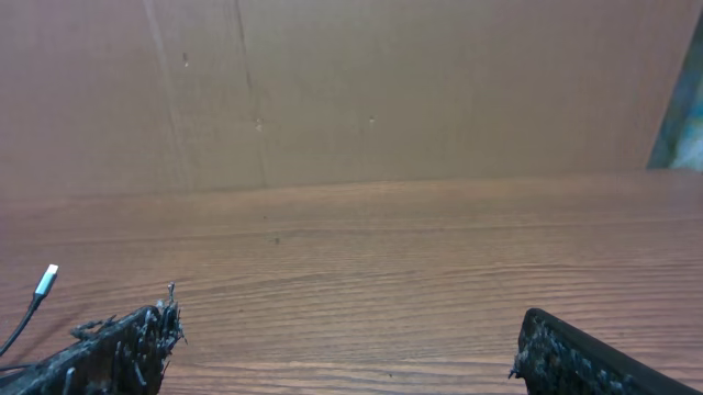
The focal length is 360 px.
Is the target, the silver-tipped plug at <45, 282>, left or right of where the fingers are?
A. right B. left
B.
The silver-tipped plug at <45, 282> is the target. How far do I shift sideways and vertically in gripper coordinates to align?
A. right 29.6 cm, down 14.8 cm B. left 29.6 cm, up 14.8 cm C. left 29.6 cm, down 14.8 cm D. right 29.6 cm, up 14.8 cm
C.
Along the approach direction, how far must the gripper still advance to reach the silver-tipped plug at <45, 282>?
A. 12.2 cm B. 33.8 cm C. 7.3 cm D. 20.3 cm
D.
